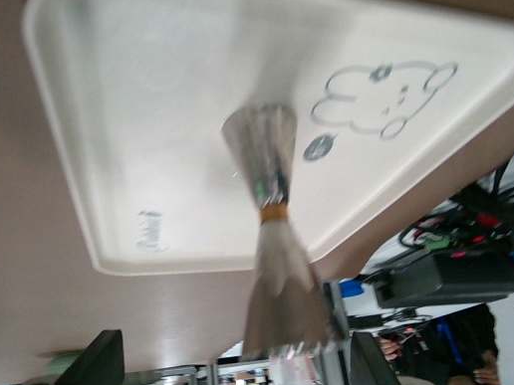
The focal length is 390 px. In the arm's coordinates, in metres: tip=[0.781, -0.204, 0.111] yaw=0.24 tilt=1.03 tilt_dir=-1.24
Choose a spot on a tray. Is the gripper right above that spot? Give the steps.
Tray: pixel (138, 95)
Going straight down, the gripper lands at: (210, 139)
Gap right in the image ≈ -0.027 m
Gap up in the image ≈ 0.041 m
Image right, in the arm's axes = (cos(yaw), sin(yaw)) = (cos(0.24), sin(0.24)) = (0.971, 0.238)
Image up, in the arm's axes = (-sin(yaw), cos(yaw)) = (-0.238, 0.971)
Move = gap right · image right + gap up · image up = -0.027 · (0.971, 0.238) + 0.041 · (-0.238, 0.971) = (-0.036, 0.033) m
New position = tip + move = (0.781, -0.204) + (-0.036, 0.033) = (0.745, -0.171) m
Length of the move = √((-0.036)² + 0.033²) = 0.049 m
Lined up (within 0.02 m)? 0.049 ≥ 0.02, so no
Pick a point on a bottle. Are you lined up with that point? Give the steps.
Bottle: pixel (273, 235)
Going straight down, the gripper lands at: (210, 139)
Gap right in the image ≈ 0.024 m
Gap up in the image ≈ 0.007 m (measured in the arm's xy plane; from this camera angle, the point appears below the landing spot)
Image right, in the arm's axes = (cos(yaw), sin(yaw)) = (cos(0.24), sin(0.24)) = (0.971, 0.238)
Image up, in the arm's axes = (-sin(yaw), cos(yaw)) = (-0.238, 0.971)
Move = gap right · image right + gap up · image up = 0.024 · (0.971, 0.238) + 0.007 · (-0.238, 0.971) = (0.022, 0.013) m
New position = tip + move = (0.781, -0.204) + (0.022, 0.013) = (0.803, -0.191) m
Length of the move = √(0.022² + 0.013²) = 0.026 m
Lined up (within 0.02 m)? 0.026 ≥ 0.02, so no
